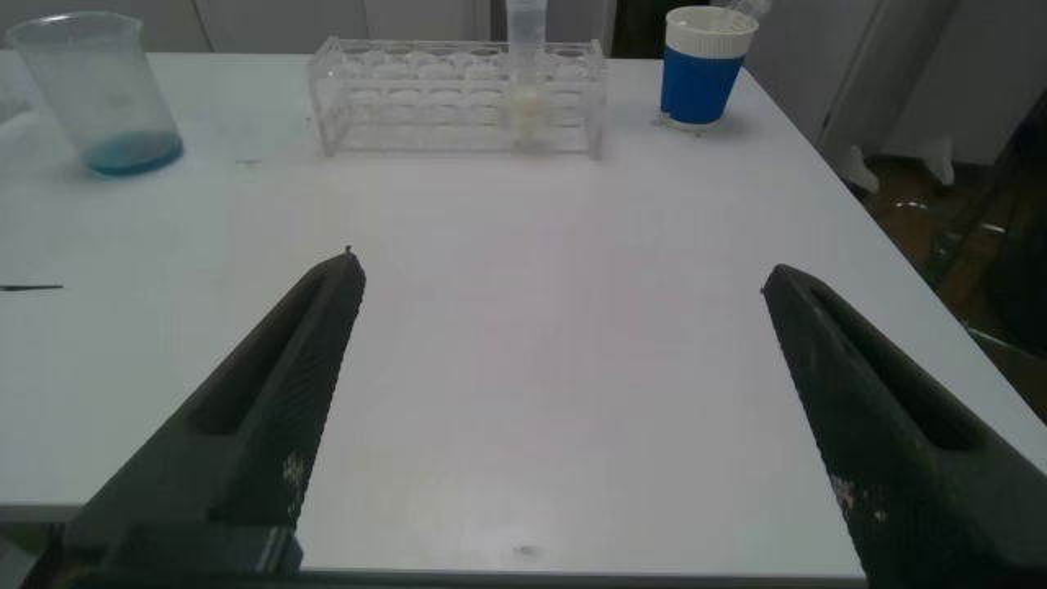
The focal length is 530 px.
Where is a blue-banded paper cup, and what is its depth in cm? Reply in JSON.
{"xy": [707, 51], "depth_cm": 44.3}
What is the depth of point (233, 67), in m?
0.59
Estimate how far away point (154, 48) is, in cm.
127.5
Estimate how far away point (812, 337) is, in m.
0.10
